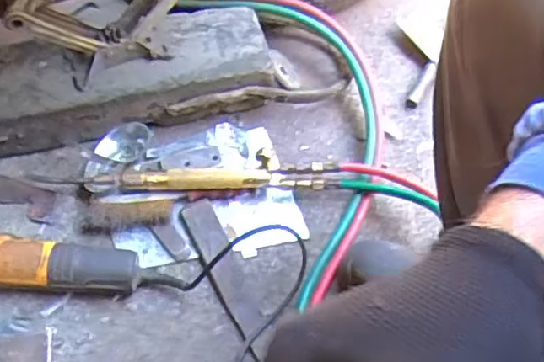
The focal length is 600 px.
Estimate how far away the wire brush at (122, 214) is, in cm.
79.7
